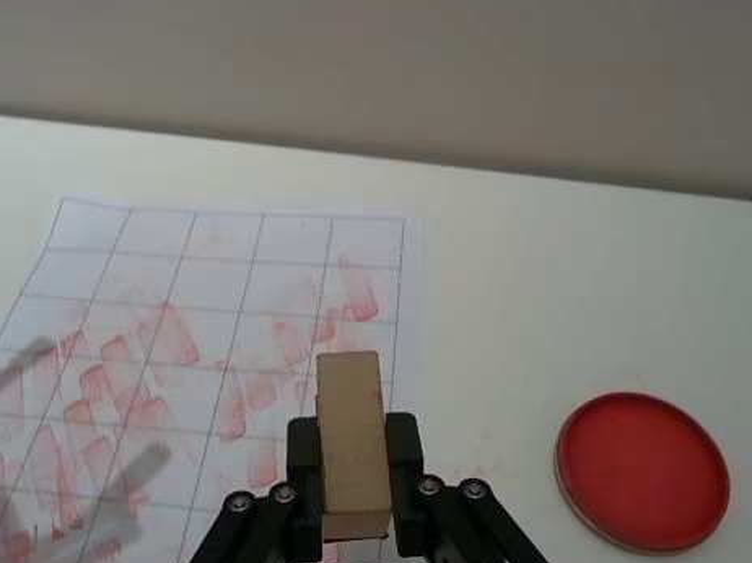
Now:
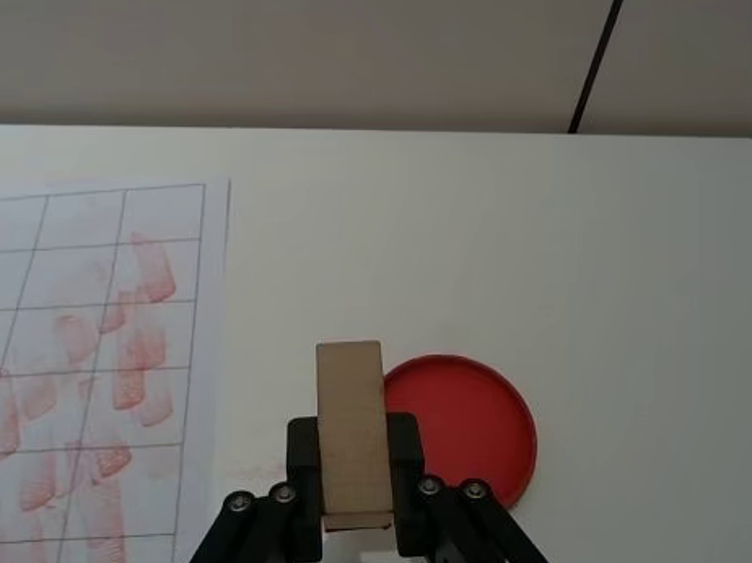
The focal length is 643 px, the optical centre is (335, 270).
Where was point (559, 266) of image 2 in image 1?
[742, 329]
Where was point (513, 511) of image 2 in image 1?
[697, 555]
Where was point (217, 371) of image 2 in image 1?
[416, 389]
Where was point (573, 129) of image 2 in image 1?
out of view
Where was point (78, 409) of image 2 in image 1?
[295, 406]
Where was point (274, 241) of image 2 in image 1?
[467, 277]
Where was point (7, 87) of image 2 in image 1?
[232, 116]
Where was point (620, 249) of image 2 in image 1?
out of view
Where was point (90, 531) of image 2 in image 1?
hidden
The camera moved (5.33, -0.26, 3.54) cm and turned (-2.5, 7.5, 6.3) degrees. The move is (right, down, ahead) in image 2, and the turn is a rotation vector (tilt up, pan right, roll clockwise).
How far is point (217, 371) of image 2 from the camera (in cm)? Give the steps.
Same point in image 1: (416, 389)
Lens distortion: small
Without the rotation = (416, 389) rotated by (2.5, -7.5, -6.3) degrees = (342, 354)
Parallax in x = 342 − 217 = 125 px
Pixels from centre = 342 − 335 = 7 px
Depth = (focal length × move right − pixels from centre × move ahead) / parallax = (643 × 5.33 − 7 × 3.54) / 125 = (3427.19 − 24.78) / 125 = 3402.41 / 125 = 27.2 cm
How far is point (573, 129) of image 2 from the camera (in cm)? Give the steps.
Same point in image 1: out of view, so can't triangulate
Estimated depth ≈ 35.5 cm
